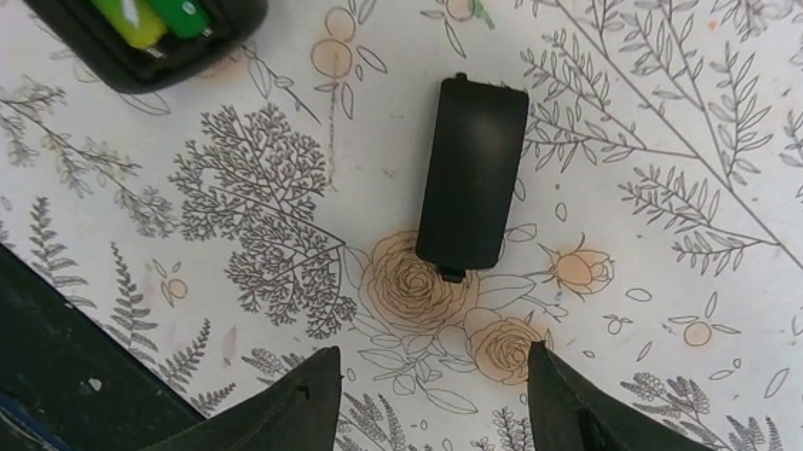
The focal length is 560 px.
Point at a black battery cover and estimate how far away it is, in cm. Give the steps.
Pixel: (470, 174)
Edge pixels: (456, 282), (486, 84)
Size in pixels = √((486 - 456)² + (282 - 84)²) = 200 px
Physical size ≈ 6.2 cm
Distance = focal length × physical size / size in pixels = 560 × 6.2 / 200 = 17.4 cm
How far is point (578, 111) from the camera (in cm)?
16.9
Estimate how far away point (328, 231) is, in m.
0.19
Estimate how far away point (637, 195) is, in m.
0.18
